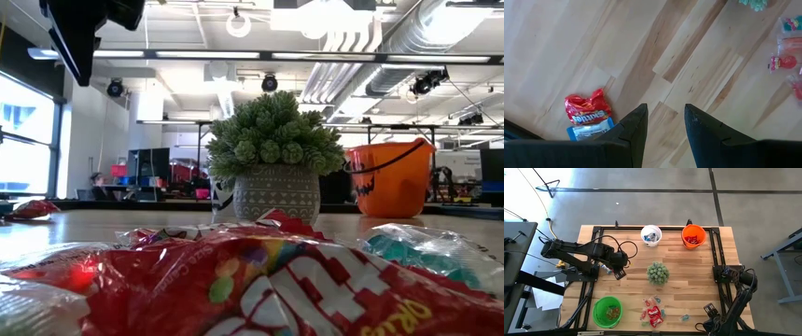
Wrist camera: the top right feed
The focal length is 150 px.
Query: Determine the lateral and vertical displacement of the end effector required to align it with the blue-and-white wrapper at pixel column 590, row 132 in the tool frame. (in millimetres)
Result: left: 123 and down: 114
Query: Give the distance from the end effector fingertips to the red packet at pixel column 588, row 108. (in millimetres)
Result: 191
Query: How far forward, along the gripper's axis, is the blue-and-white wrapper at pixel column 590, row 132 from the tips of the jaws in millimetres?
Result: 125
